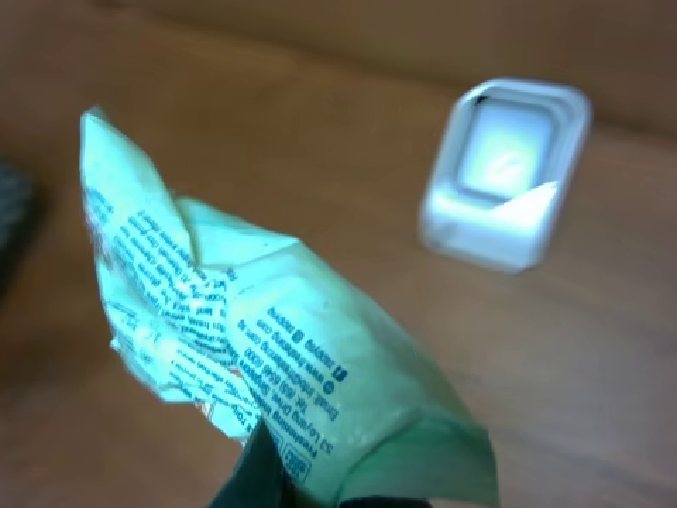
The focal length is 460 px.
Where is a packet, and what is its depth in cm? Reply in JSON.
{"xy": [253, 337], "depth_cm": 8.2}
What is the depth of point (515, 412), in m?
0.340
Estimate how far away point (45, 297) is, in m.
0.549
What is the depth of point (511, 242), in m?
0.366
